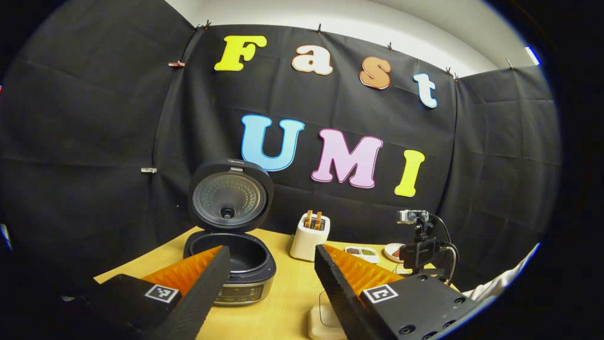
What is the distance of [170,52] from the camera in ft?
2.564

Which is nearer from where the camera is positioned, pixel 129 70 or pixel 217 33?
pixel 129 70

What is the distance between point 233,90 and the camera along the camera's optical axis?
1.002 meters

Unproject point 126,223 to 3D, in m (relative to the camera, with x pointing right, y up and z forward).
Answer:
(-0.928, -0.359, 0.692)

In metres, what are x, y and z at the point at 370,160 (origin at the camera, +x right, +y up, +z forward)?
(0.370, 0.053, 1.013)

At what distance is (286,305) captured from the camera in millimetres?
418

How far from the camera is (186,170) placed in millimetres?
1008

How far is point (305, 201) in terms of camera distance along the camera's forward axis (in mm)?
1038

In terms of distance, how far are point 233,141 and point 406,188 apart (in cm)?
103.6

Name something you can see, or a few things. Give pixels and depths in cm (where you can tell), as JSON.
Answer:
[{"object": "pale dish", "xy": [324, 320]}, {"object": "cooker", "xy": [237, 262], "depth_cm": 50.0}]

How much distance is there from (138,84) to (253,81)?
2.206 ft

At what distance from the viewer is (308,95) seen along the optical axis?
39.55 inches

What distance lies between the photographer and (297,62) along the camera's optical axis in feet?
3.275

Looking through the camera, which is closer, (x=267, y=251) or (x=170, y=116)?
(x=267, y=251)

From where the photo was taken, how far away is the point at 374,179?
1024 mm

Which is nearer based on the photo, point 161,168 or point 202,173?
point 202,173

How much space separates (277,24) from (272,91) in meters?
0.657

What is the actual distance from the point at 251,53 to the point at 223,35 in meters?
0.322
